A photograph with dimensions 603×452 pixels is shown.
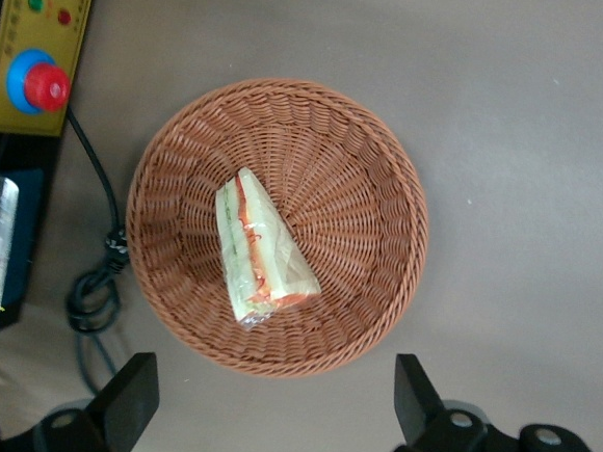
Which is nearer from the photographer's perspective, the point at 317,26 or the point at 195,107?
the point at 195,107

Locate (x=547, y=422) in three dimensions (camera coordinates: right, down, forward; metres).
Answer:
(0.279, 0.223, 0.447)

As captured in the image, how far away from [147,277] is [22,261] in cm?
15.0

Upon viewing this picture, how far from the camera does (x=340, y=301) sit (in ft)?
1.425

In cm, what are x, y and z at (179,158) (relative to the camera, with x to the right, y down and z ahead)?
(-12.2, -6.7, 40.6)

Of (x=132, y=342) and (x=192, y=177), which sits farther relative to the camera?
(x=132, y=342)

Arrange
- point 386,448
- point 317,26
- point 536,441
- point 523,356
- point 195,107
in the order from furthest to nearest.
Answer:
1. point 386,448
2. point 523,356
3. point 317,26
4. point 195,107
5. point 536,441

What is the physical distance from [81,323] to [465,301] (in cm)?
43.6

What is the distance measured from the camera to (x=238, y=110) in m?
0.388

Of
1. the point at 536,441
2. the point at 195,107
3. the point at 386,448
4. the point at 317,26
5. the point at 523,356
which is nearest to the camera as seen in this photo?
the point at 536,441

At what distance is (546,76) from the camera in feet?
1.282

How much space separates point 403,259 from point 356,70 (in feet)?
0.644

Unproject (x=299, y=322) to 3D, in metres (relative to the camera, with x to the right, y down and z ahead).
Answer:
(-0.002, 0.106, 0.442)

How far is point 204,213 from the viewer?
17.05 inches

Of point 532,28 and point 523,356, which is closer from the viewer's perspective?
point 532,28

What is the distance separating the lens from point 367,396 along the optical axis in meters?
0.464

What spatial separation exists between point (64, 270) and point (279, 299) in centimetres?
30.2

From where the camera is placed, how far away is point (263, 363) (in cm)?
41.1

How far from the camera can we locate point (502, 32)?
1.275 ft

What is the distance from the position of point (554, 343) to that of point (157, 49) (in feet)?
1.742

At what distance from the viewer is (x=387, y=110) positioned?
1.348 ft

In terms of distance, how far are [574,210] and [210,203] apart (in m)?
0.378

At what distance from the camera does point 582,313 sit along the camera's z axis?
42.4 centimetres
